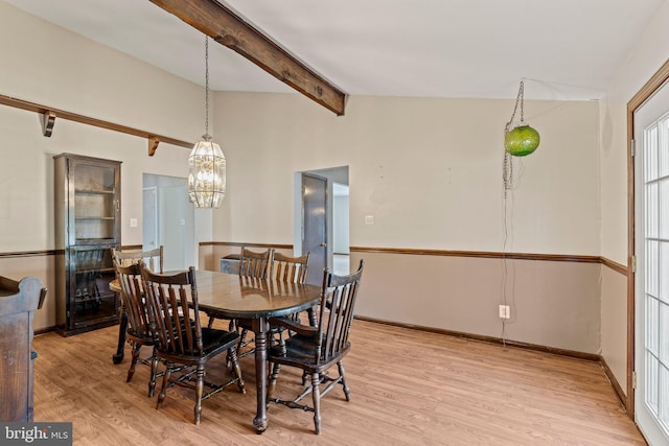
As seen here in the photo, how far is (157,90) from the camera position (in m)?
4.73

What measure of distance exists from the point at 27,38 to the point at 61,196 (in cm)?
158

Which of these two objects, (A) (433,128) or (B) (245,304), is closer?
(B) (245,304)

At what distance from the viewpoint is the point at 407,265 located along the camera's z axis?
397 centimetres

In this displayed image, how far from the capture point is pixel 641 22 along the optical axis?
183 centimetres

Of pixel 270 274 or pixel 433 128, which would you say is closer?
pixel 270 274

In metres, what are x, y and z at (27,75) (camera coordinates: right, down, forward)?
(-3.04, -1.46, 3.49)

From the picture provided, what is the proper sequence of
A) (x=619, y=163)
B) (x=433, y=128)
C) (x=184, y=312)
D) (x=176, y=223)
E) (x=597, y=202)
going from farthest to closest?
(x=176, y=223), (x=433, y=128), (x=597, y=202), (x=619, y=163), (x=184, y=312)

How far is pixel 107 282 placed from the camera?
4.06m

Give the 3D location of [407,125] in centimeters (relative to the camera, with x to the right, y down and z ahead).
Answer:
(81, -108, 393)

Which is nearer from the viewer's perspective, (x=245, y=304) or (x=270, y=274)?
(x=245, y=304)

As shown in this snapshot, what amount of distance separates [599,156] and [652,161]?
121 cm

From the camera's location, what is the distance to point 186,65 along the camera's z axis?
4.44m

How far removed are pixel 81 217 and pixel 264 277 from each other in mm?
2309

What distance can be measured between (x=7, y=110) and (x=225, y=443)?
12.5 ft

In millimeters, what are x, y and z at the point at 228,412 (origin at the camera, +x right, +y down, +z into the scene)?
(-670, 1195, 2229)

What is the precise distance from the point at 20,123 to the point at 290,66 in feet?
9.15

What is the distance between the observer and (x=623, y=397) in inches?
91.5

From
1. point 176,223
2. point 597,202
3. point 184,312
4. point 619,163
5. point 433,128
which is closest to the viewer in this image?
point 184,312

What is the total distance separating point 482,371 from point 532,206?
157 cm

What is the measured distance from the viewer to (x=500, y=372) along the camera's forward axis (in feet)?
9.24

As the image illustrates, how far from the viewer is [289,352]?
2.13m

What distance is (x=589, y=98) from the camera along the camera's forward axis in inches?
117
